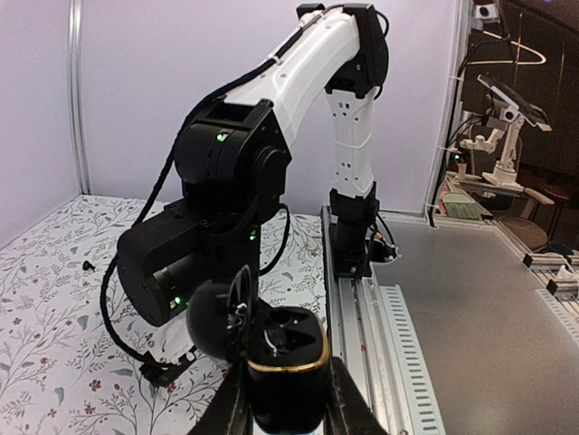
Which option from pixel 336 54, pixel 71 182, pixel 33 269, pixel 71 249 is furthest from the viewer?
pixel 71 182

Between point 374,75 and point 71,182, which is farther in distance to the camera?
point 71,182

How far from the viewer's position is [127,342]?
35.2cm

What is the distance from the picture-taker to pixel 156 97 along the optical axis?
719 millimetres

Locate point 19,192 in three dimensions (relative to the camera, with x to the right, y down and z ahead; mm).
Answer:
(-654, -51, 559)

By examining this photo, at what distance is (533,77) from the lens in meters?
2.86

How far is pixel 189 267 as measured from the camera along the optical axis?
0.653 feet

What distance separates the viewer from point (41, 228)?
58.2 cm

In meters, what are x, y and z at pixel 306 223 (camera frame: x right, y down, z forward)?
(0.045, 0.023, 0.717)

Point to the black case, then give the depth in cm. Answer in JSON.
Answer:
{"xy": [288, 358], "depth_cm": 6.8}

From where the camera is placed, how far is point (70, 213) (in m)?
0.67

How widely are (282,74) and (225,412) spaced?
0.24 meters

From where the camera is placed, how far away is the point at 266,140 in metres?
0.22

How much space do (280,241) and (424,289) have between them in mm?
299

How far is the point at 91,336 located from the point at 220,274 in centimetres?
28.5

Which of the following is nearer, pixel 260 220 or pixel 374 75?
pixel 260 220

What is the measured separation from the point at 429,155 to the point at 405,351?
0.53 m

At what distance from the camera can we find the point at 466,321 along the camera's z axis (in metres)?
0.42
